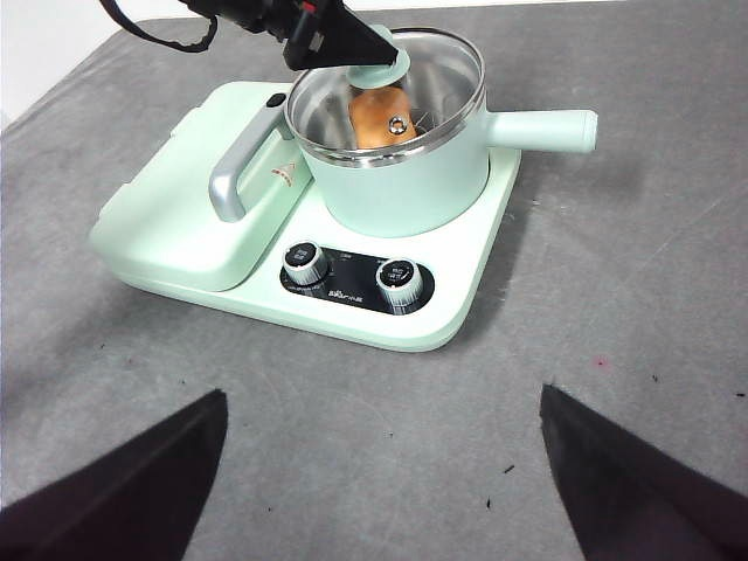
Operator: What forward distance along the gripper's pointing direction separates the fingertips from the orange-brown potato at <380, 117>, in inches? Round it.
Robot: 13
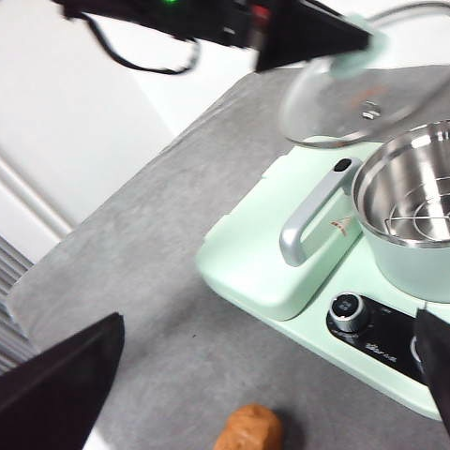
Operator: What forward distance along the gripper's pointing direction separates the fingertips from the potato at <247, 430>, in inches? Round it.
Robot: 7
